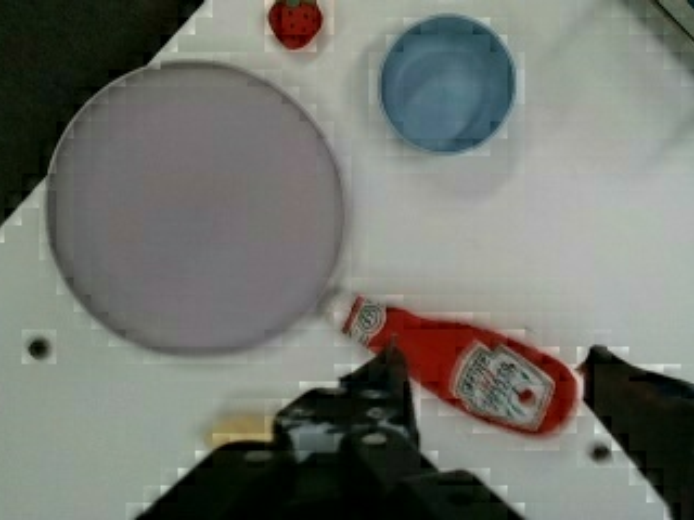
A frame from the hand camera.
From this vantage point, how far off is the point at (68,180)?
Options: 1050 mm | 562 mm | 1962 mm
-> 562 mm
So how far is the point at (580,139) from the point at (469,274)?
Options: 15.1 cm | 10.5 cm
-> 15.1 cm
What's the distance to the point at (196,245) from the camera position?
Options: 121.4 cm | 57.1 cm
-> 57.1 cm
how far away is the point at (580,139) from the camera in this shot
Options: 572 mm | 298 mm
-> 572 mm
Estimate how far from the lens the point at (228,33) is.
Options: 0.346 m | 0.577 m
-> 0.577 m
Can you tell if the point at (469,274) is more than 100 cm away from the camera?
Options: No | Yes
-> No
